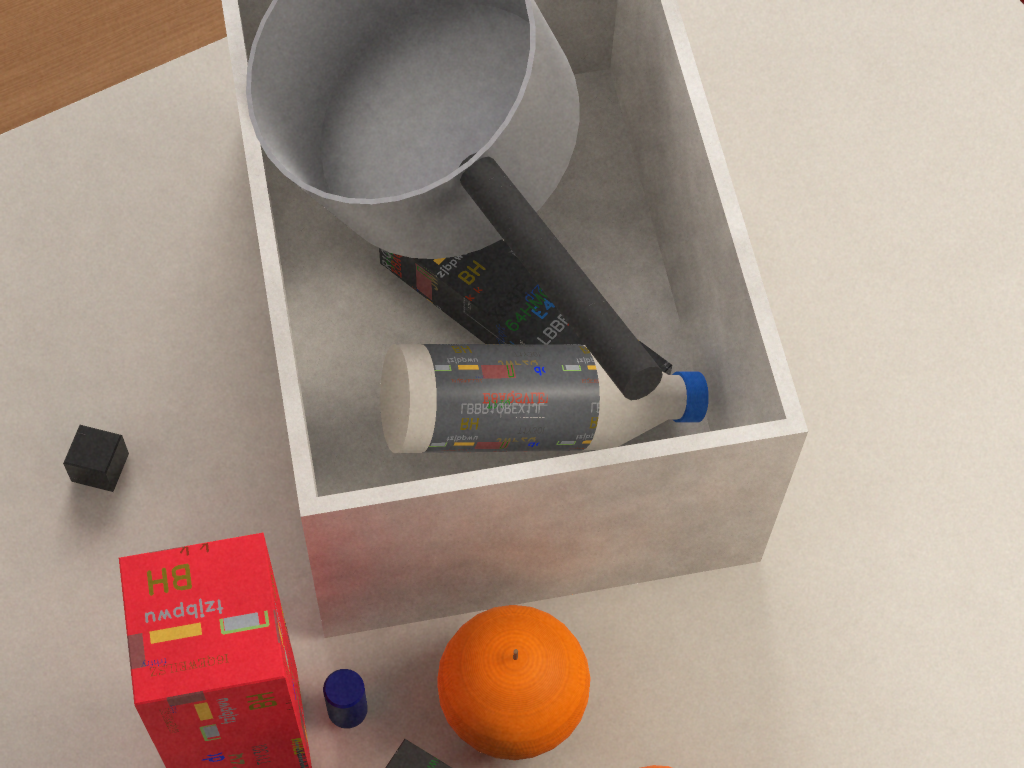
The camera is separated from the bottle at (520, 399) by 992 millimeters.
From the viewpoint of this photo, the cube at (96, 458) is 1062 millimeters away.
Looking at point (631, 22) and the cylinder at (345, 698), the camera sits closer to the cylinder at (345, 698).
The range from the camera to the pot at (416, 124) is 1076 millimeters.
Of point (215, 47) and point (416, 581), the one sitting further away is point (215, 47).
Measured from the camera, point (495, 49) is 1073 millimeters away.
